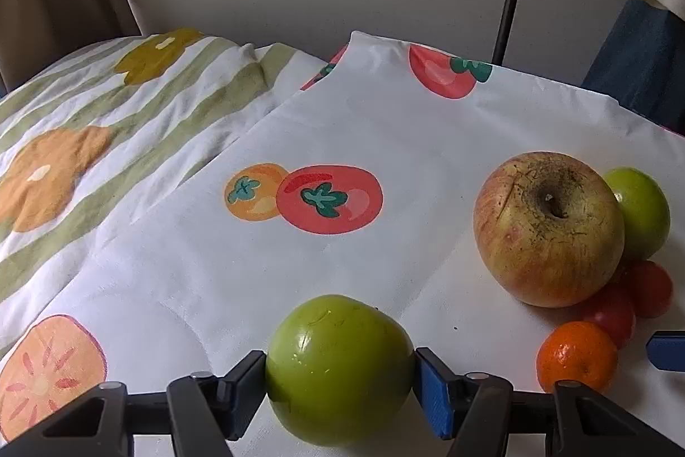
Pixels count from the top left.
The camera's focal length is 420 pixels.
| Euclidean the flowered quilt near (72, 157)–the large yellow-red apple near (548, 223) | 71.4 centimetres |
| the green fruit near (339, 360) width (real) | 4.8 centimetres |
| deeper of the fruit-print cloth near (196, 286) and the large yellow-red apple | the fruit-print cloth |
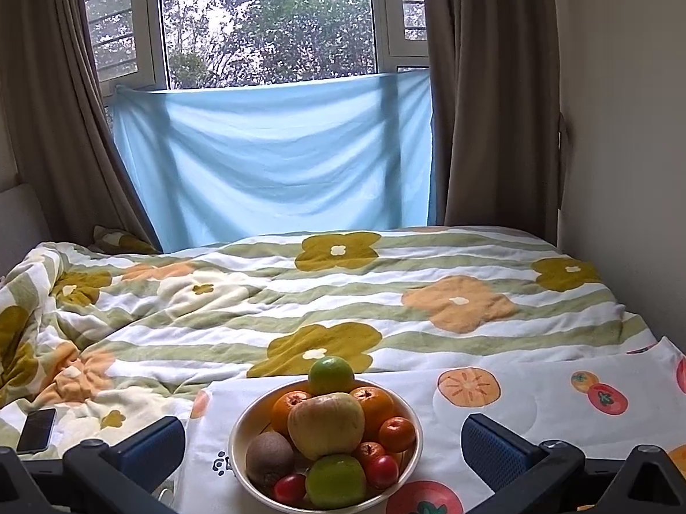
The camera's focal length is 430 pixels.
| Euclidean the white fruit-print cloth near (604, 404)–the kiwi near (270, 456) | 42.0 centimetres |
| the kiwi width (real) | 5.3 centimetres |
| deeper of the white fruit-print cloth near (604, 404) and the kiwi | the white fruit-print cloth |
